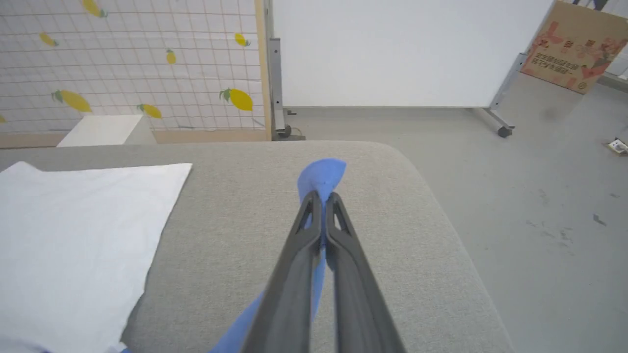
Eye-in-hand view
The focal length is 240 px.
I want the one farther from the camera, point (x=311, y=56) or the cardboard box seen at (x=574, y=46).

cardboard box seen at (x=574, y=46)

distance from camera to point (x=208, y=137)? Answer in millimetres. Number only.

1003

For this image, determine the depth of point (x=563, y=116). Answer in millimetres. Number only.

1405

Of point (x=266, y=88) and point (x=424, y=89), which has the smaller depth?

point (x=266, y=88)

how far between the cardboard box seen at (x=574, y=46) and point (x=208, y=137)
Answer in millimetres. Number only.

2529

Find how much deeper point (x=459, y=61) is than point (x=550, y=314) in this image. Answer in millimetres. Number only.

441

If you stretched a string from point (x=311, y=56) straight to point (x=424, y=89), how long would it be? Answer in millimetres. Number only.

574

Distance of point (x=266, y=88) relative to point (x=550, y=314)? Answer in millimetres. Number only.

1118

